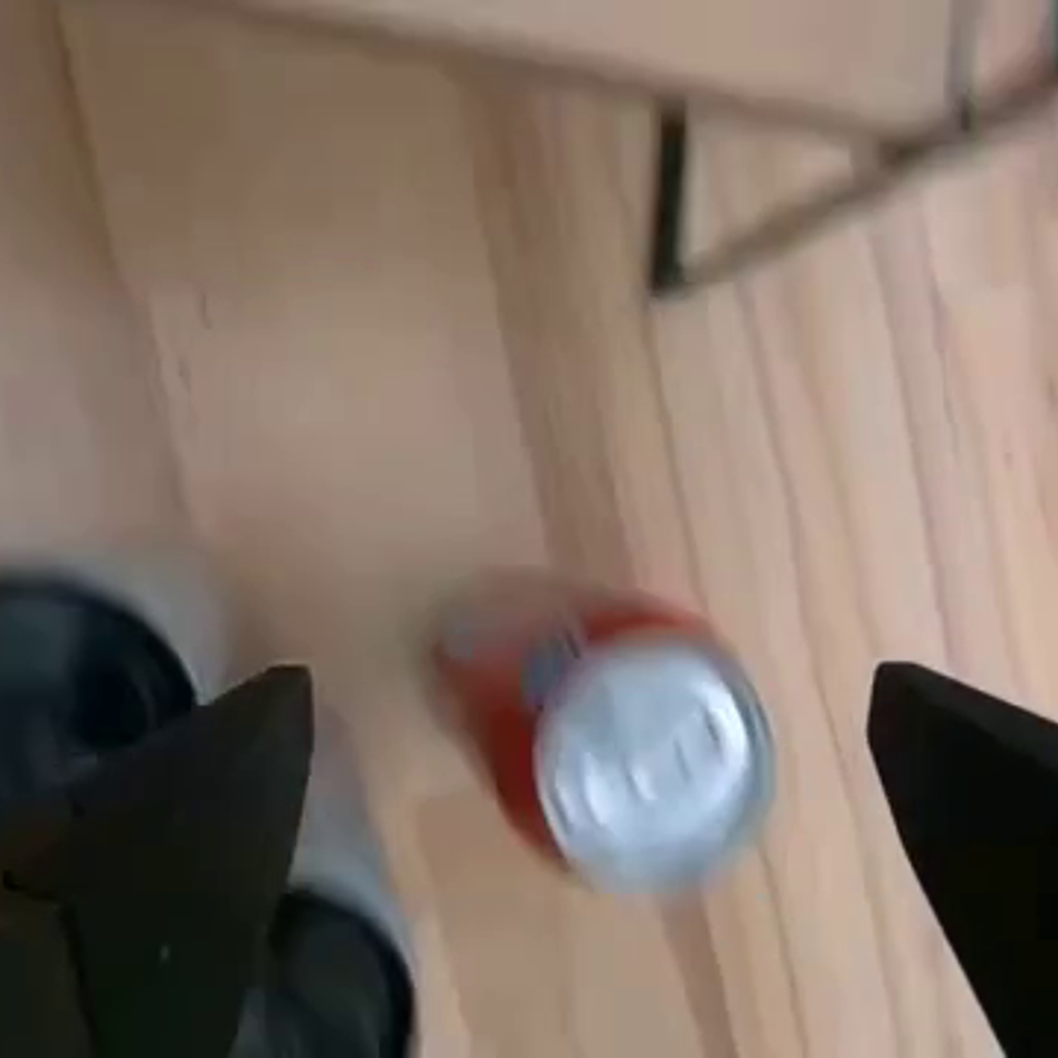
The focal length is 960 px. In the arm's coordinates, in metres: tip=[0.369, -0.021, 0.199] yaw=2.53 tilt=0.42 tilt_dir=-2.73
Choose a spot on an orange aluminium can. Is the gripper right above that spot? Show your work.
Orange aluminium can: at (595, 680)
Going straight down, the gripper lands at: (406, 583)
Gap right in the image: about 0.025 m
Gap up in the image: about -0.013 m
Image right, in the arm's axes = (cos(yaw), sin(yaw)) = (cos(2.53), sin(2.53)) = (-0.819, 0.574)
Image up, in the arm's axes = (-sin(yaw), cos(yaw)) = (-0.574, -0.819)
Move = gap right * image right + gap up * image up = 0.025 * (-0.819, 0.574) + (-0.013) * (-0.574, -0.819) = (-0.013, 0.025) m
Goal = tip + move = (0.369, -0.021) + (-0.013, 0.025) = (0.356, 0.004) m
Length of the move = sqrt((-0.013)^2 + 0.025^2) = 0.028 m
Lined up (within 0.02 m)? 0.028 >= 0.02, so no
